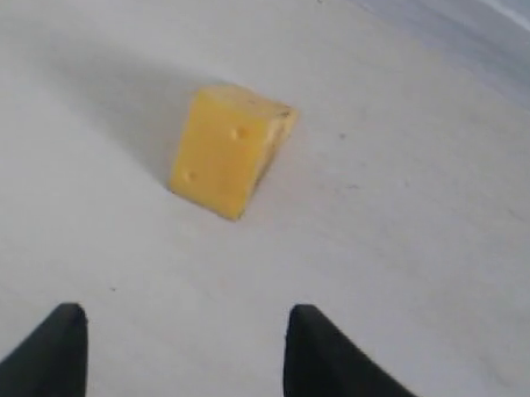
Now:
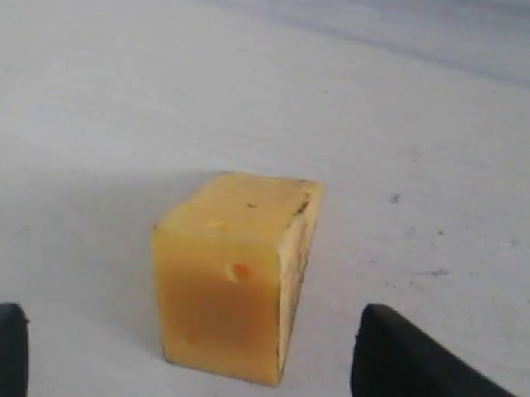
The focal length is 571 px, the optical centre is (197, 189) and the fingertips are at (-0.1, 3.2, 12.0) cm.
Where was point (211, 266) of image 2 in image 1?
[223, 125]
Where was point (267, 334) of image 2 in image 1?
[242, 181]
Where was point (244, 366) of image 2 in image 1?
[219, 201]
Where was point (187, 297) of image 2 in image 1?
[200, 145]
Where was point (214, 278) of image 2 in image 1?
[222, 134]
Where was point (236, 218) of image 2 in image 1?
[243, 104]
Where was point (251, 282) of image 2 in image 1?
[245, 142]
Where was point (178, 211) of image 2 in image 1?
[210, 86]
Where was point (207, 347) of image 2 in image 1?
[199, 184]
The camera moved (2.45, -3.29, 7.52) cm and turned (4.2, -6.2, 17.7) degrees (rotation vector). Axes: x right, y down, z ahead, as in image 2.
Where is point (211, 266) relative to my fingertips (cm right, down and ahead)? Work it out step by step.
Match in image 1: (223, 125)
Lens distortion: small
With the camera's turn undone = (223, 125) rotated by (-4.2, 6.2, -17.7) degrees = (270, 152)
Shift in y = 152 − 266 = -114 px
Pixels from centre = 152 − 189 = -37 px
Depth = (focal length × move down − pixels from centre × move ahead) ÷ shift = (571 × (-3.29) − (-37) × 7.52) ÷ (-114) = (-1878.59 − (-278.24)) ÷ (-114) = -1600.35 ÷ (-114) = 14.0 cm
Right of the camera = (x − centre x) × depth ÷ focal length = (211 − 197) × 14.0 ÷ 571 = 0.3 cm
Down from the camera = (y − centre y) × depth ÷ focal length = (266 − 189) × 14.0 ÷ 571 = 1.9 cm
Offset = (right, down, depth) − fingertips = (0.3, 1.9, 14.0) − (-0.1, 3.2, 12.0) = (0.4, -1.3, 2.0) cm
Between the fingers? no
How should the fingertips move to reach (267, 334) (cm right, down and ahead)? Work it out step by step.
Match in image 1: (242, 181)
Lens distortion: small
With the camera's turn undone = (242, 181) rotated by (-4.2, 6.2, -17.7) degrees = (306, 199)
Shift in y = 199 − 334 = -135 px
Pixels from centre = 199 − 189 = 10 px
Depth = (focal length × move down − pixels from centre × move ahead) ÷ shift = (571 × (-3.29) − 10 × 7.52) ÷ (-135) = (-1878.59 − 75.2) ÷ (-135) = -1953.79 ÷ (-135) = 14.5 cm
Right of the camera = (x − centre x) × depth ÷ focal length = (267 − 197) × 14.5 ÷ 571 = 1.8 cm
Down from the camera = (y − centre y) × depth ÷ focal length = (334 − 189) × 14.5 ÷ 571 = 3.7 cm
Offset = (right, down, depth) − fingertips = (1.8, 3.7, 14.5) − (-0.1, 3.2, 12.0) = (1.9, 0.5, 2.5) cm
Between the fingers? no
